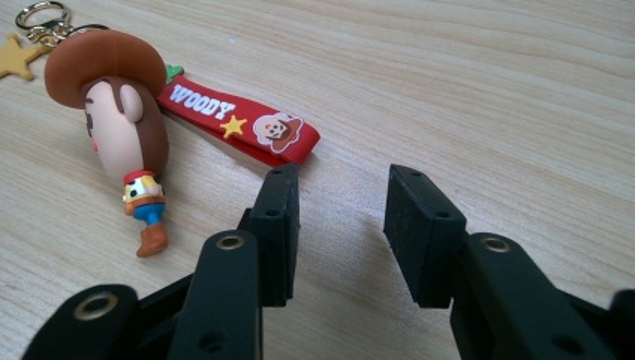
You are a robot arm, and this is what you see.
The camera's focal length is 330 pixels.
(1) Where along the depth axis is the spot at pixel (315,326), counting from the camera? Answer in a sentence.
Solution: In this image, the depth of the spot at pixel (315,326) is roughly 10 cm.
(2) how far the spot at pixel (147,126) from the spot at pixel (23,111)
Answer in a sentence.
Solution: The vector from the spot at pixel (147,126) to the spot at pixel (23,111) has a length of 7 cm.
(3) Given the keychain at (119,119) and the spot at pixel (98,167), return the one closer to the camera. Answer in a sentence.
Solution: Between the keychain at (119,119) and the spot at pixel (98,167), the one more in the foreground is the keychain at (119,119).
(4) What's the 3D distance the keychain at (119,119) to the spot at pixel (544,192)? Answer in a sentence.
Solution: From the keychain at (119,119) to the spot at pixel (544,192) it is 15 cm.
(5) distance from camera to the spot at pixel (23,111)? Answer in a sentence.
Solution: From the viewpoint of this photo, the spot at pixel (23,111) is 13 cm away.
